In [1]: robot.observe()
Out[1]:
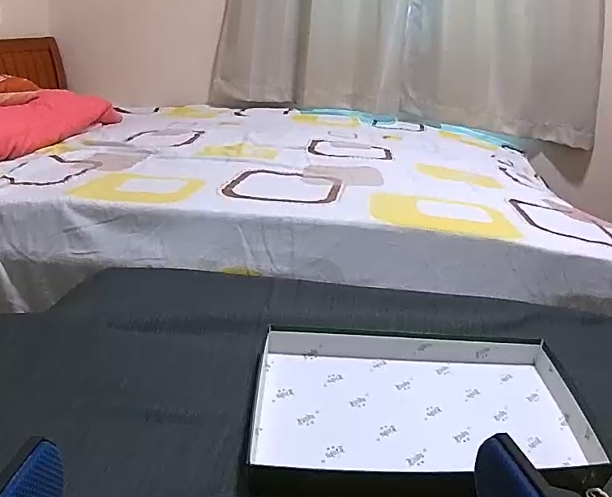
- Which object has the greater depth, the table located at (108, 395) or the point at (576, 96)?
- The point at (576, 96)
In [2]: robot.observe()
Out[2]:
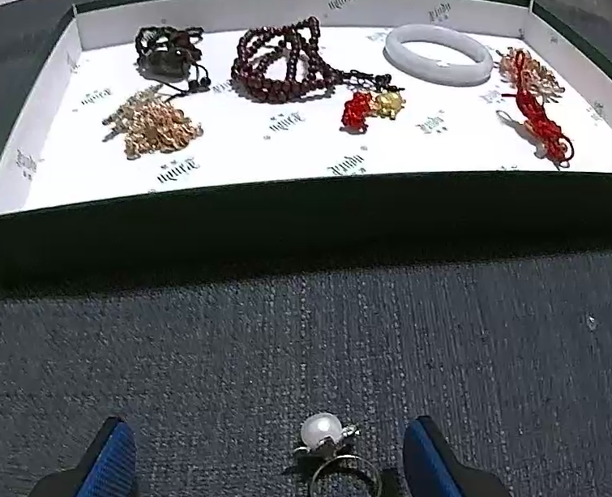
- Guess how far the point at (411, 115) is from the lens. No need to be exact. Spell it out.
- Twenty-four centimetres
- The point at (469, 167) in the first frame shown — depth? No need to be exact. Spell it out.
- One hundred thirty-one centimetres
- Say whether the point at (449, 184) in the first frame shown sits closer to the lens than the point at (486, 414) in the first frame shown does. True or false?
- False
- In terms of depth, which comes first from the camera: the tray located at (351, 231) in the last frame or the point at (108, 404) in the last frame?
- The point at (108, 404) in the last frame
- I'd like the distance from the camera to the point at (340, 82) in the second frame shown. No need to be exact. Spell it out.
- Twenty-six centimetres
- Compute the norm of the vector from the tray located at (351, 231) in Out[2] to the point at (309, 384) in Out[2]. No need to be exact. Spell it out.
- Five centimetres
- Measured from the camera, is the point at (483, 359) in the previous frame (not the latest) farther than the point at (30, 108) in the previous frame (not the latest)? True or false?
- False
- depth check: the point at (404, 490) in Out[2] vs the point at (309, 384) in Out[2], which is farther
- The point at (309, 384) in Out[2]
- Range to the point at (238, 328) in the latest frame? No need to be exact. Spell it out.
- Fifteen centimetres
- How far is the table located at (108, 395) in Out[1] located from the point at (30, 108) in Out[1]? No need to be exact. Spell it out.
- One hundred twenty-eight centimetres
